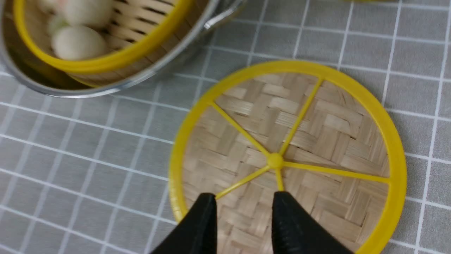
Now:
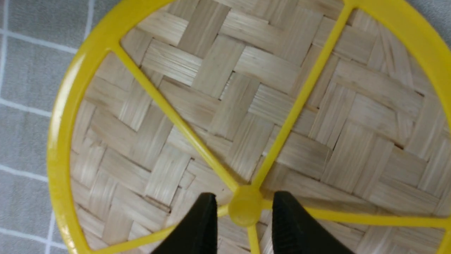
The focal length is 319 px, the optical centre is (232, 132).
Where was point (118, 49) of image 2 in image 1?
[213, 103]
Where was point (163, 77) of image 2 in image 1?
[234, 112]
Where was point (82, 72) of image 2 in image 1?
[195, 114]
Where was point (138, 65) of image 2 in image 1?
[222, 109]
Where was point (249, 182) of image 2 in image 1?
[276, 153]
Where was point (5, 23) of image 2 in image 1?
[154, 99]
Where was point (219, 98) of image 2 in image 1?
[261, 118]
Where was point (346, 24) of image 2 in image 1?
[320, 86]
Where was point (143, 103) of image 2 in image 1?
[224, 125]
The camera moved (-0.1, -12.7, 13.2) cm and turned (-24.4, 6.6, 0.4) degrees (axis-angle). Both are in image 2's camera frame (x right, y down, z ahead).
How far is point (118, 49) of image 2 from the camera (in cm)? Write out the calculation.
Same point in image 1: (213, 103)
Lens distortion: small
Corrected for the turn = (213, 103) rotated by (24.4, -6.6, -0.4) degrees = (169, -51)
Shift in y = -51 − 49 = -100 px
Pixels from centre = -51 − 132 = -183 px
Depth = (focal length × move down − pixels from centre × move ahead) / shift = (319 × (-12.7) − (-183) × 13.2) / (-100) = (-4051.3 − (-2415.6)) / (-100) = -1635.7 / (-100) = 16.4 cm
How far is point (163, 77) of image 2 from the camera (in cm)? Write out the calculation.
Same point in image 1: (234, 112)
Lens distortion: small
Corrected for the turn = (234, 112) rotated by (24.4, -6.6, -0.4) degrees = (194, -38)
Shift in y = -38 − 77 = -115 px
Pixels from centre = -38 − 132 = -170 px
Depth = (focal length × move down − pixels from centre × move ahead) / shift = (319 × (-12.7) − (-170) × 13.2) / (-115) = (-4051.3 − (-2244)) / (-115) = -1807.3 / (-115) = 15.7 cm
